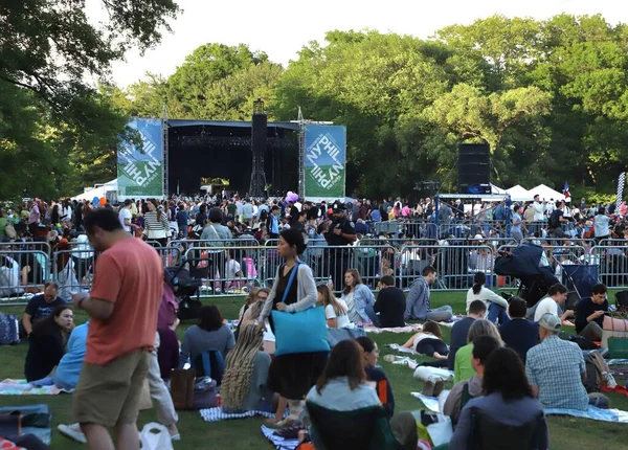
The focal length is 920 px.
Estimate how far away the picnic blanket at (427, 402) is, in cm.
880.5
